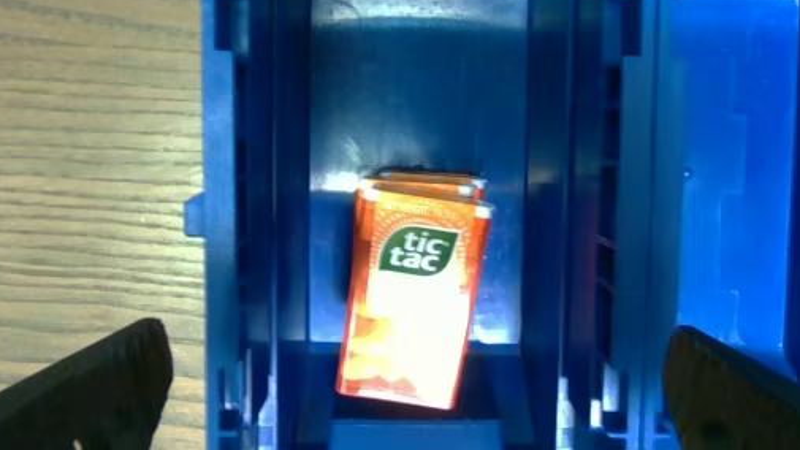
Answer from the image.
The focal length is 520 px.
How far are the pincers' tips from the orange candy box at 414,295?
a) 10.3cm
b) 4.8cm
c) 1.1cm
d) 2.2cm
b
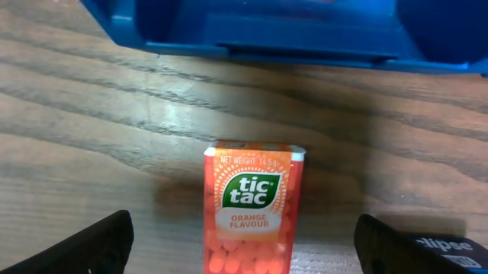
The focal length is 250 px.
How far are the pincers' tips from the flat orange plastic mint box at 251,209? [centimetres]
0.9cm
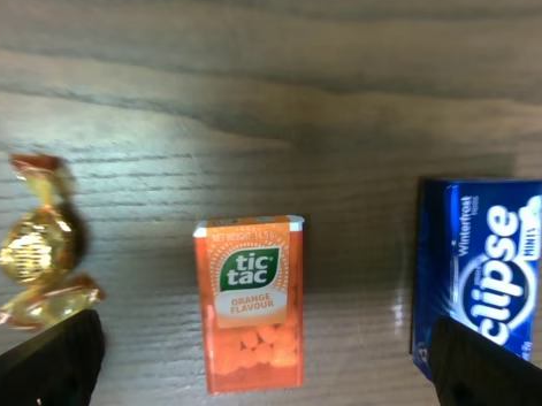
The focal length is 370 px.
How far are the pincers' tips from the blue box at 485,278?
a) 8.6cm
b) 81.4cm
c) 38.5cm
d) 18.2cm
a
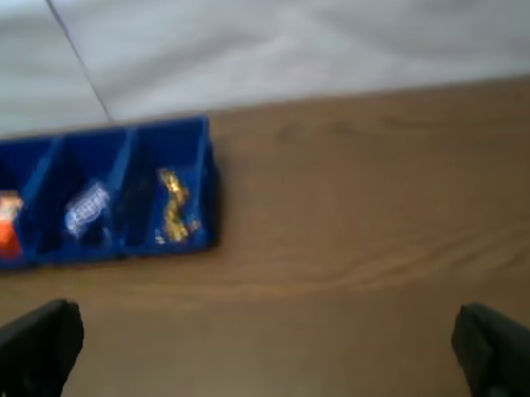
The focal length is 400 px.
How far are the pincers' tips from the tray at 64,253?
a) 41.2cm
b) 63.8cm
a
